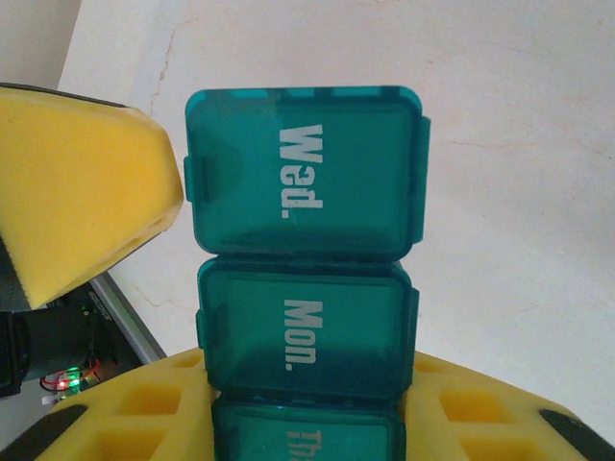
Operator: From end to end, how long is the teal pill organiser at (312, 173) (millimeters)?
Robot: 40 millimeters.
Operator: Measure the width of the teal pill organiser at (312, 173) from the image. Measure in millimeters.
Robot: 28 millimeters.
Operator: How far into the scene is the teal pill organiser at (312, 173), counting from the camera (millimeters)?
Robot: 61 millimeters.
